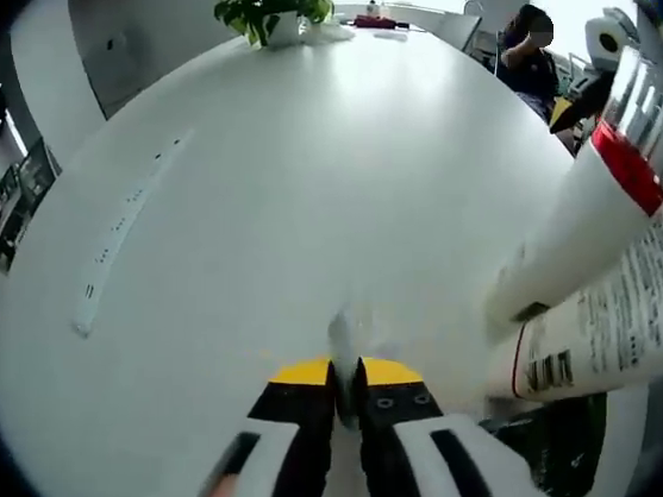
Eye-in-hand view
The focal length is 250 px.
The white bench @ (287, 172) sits 21.7cm from the camera.
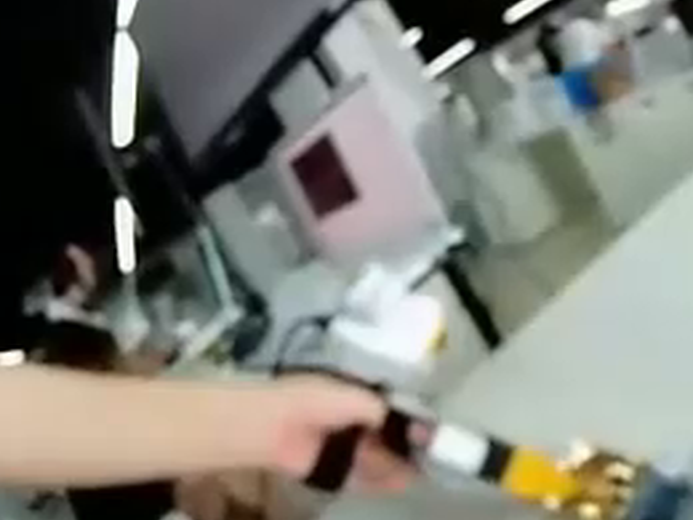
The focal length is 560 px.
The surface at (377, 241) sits 83.1cm from the camera.
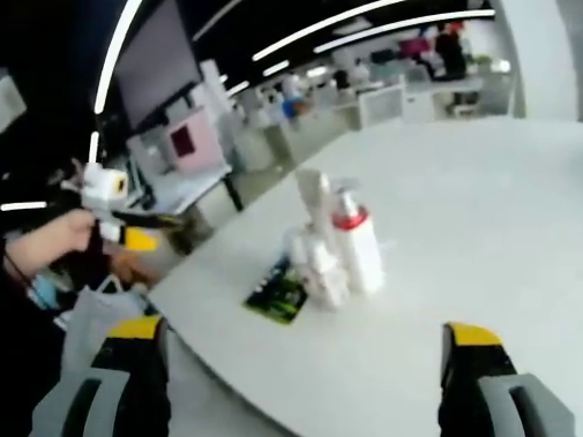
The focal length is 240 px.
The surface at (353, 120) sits 253.5cm from the camera.
